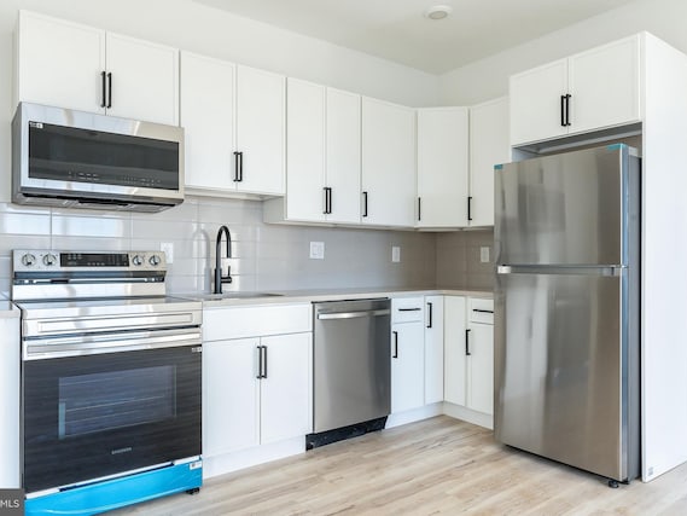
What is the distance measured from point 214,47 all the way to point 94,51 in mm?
896

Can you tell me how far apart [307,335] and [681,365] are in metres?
2.05

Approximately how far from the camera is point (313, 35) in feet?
11.9

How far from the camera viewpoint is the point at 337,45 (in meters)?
3.80

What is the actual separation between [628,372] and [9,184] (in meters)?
3.20

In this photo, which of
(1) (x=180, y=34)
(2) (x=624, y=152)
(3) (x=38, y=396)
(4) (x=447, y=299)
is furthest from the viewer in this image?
(4) (x=447, y=299)

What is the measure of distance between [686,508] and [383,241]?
2.46 metres

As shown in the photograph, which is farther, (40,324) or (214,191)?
(214,191)

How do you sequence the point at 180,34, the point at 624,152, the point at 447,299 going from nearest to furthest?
the point at 624,152
the point at 180,34
the point at 447,299

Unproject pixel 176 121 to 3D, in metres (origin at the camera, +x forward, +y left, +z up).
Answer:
(2.71, 0.88, 0.72)

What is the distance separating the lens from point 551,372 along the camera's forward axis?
280cm

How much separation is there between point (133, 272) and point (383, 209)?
1.72m

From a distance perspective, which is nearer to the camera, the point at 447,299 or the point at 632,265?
the point at 632,265

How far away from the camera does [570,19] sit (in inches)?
135

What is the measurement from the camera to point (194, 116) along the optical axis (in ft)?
9.08

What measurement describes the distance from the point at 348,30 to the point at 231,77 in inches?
43.0

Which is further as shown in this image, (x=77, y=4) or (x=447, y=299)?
(x=447, y=299)

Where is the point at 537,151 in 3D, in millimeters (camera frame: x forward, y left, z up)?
(3376, -1249, 684)

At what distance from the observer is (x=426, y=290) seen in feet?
11.9

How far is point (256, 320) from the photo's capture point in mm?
2741

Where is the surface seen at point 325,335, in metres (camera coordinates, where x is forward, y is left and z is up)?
(3.02, 0.11, -0.45)

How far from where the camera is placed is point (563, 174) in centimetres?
274

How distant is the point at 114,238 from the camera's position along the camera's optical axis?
2799 millimetres
